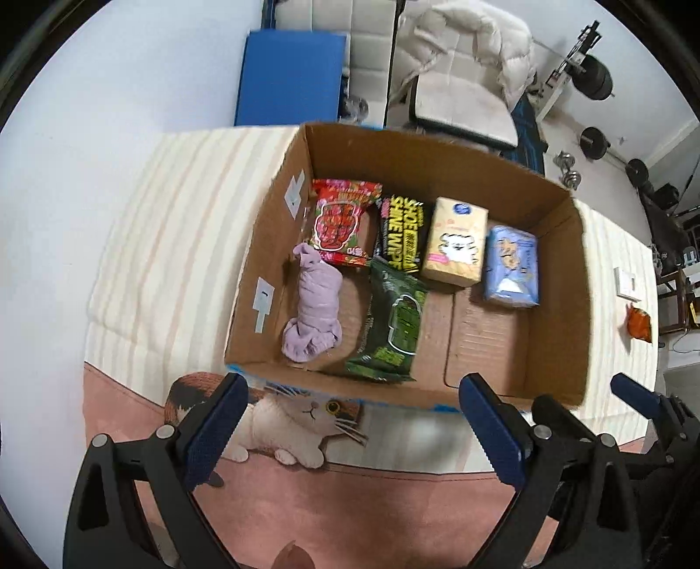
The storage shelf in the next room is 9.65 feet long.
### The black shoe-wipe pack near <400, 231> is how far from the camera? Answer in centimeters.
The black shoe-wipe pack near <400, 231> sits about 29.3 cm away.

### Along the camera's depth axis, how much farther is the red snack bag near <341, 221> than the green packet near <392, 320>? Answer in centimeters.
Roughly 3.9 cm.

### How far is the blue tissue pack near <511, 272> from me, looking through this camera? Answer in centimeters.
Approximately 28.4 cm.

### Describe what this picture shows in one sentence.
An open cardboard box holding several colorful packages and a rolled purple cloth sits on a striped cover with a cat design, with dark gripper parts in front and weights in the background.

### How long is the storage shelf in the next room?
9.65 feet

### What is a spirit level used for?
A spirit level is used to check whether a surface is level or upright.

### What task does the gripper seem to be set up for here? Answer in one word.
Packing

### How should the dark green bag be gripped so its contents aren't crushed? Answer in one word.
Gently

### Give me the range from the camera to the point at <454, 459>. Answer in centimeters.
I'd say 27.6 cm.

